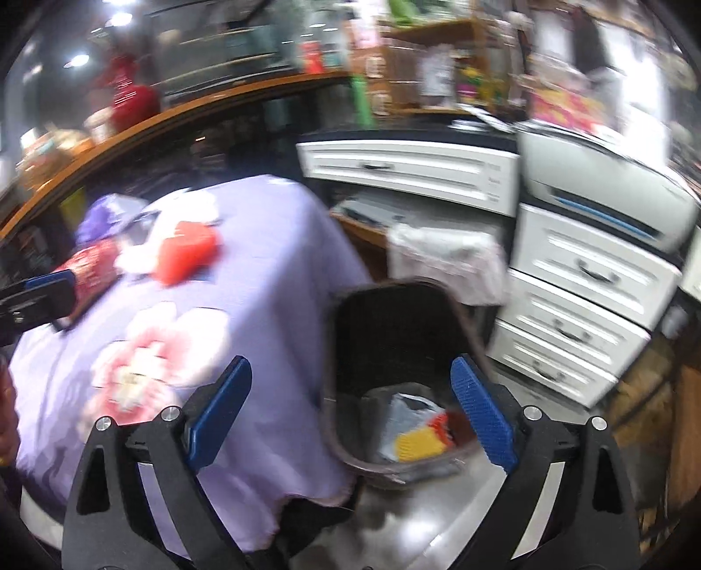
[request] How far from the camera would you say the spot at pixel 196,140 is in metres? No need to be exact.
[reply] 2.14
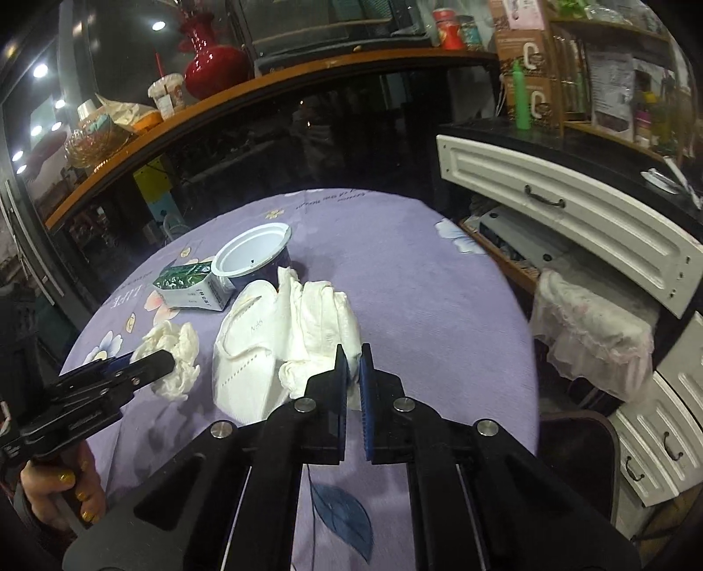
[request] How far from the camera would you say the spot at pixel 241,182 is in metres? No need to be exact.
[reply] 1.53
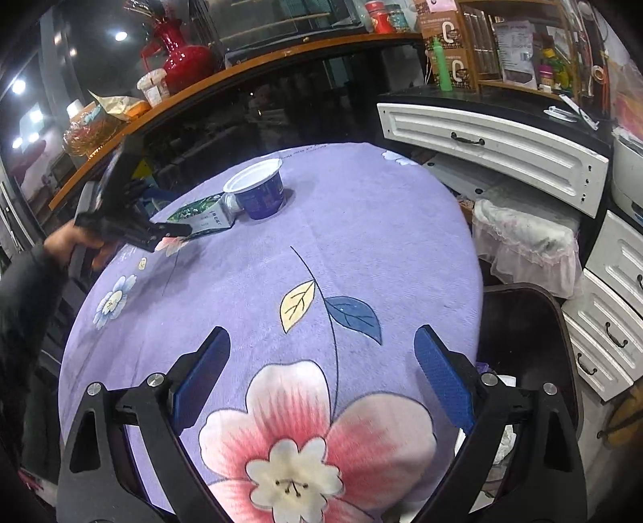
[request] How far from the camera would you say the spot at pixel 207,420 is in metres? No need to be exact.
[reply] 0.15
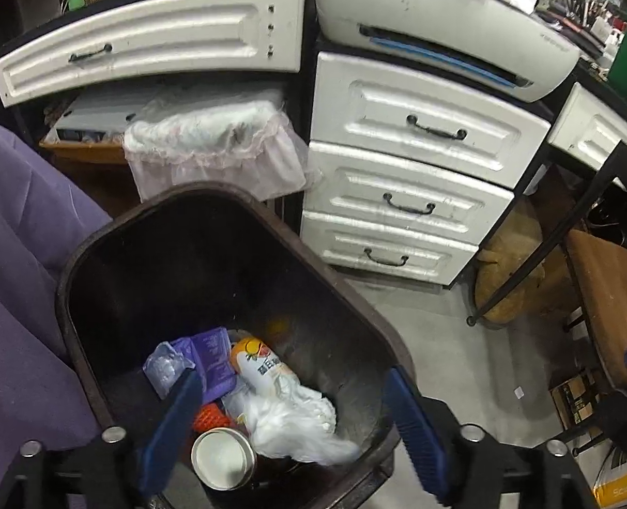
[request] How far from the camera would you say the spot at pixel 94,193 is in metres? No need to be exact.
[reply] 0.75
